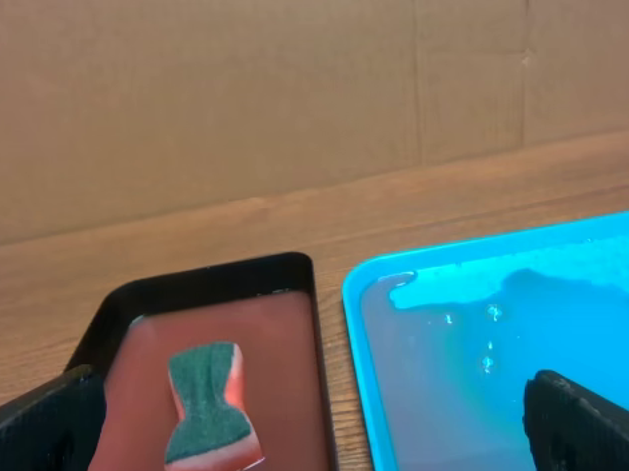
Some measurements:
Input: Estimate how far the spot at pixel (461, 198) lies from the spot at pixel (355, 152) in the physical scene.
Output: ~6.6 inches
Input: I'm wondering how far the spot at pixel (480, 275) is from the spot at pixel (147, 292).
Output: ~11.8 inches
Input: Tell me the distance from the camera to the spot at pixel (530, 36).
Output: ~21.7 inches
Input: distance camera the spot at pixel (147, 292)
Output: ~15.7 inches
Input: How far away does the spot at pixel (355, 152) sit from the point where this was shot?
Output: ~24.1 inches
